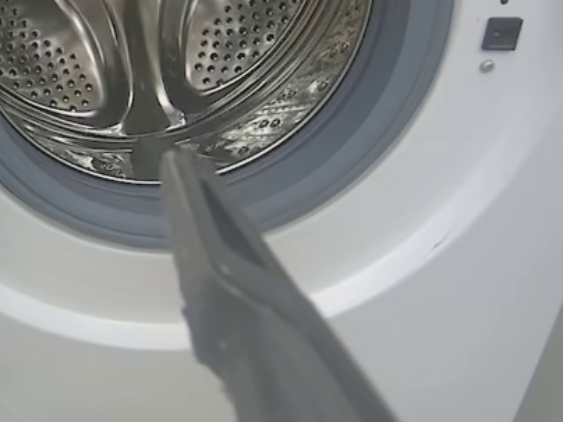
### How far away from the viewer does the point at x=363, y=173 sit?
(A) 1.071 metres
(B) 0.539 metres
(B) 0.539 metres

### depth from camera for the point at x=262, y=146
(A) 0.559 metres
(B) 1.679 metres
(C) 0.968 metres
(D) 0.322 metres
(A) 0.559 metres

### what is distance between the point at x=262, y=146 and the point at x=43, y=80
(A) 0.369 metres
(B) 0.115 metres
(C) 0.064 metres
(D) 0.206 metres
(A) 0.369 metres

